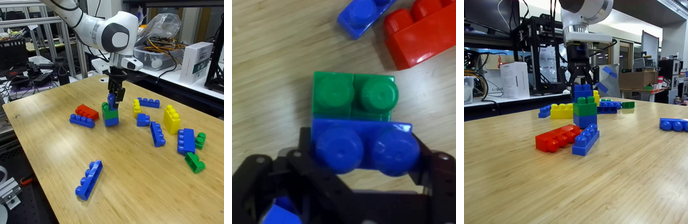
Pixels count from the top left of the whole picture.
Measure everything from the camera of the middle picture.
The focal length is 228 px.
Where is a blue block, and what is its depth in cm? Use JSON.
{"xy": [338, 151], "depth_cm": 13.1}
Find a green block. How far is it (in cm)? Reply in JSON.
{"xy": [334, 93], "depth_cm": 16.4}
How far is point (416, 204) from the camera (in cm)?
9.0
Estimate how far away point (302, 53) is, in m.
0.258
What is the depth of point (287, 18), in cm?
25.2
